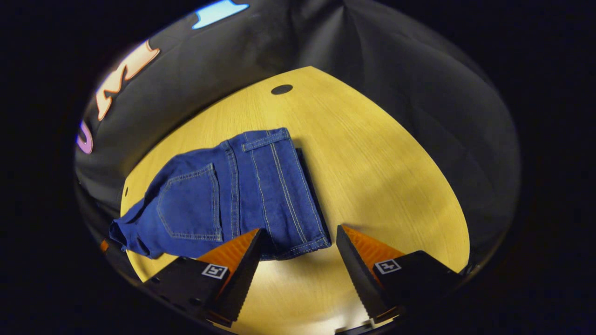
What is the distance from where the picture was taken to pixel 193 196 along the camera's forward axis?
180 mm

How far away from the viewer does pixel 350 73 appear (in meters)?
0.494

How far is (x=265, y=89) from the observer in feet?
1.129

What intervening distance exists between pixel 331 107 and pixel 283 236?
0.241 meters

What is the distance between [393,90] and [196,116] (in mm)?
747

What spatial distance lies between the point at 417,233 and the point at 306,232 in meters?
0.127

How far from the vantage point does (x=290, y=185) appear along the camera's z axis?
0.528ft

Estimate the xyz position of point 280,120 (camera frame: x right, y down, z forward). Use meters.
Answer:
(-0.032, -0.102, 0.252)

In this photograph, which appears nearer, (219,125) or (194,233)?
(194,233)

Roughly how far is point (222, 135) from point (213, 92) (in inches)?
9.04

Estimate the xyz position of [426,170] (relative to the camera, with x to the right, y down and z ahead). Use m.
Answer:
(0.170, -0.001, 0.149)

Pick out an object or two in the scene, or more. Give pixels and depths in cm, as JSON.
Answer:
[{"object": "pale wooden counter", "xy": [381, 158], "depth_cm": 17.4}]

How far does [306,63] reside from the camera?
1.304 feet

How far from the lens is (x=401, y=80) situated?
1.231 ft

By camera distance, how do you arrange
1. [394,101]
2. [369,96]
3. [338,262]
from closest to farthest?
[338,262]
[394,101]
[369,96]

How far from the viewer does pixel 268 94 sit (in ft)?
1.053

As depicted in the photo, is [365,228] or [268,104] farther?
[268,104]

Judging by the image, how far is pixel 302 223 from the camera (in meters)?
0.140
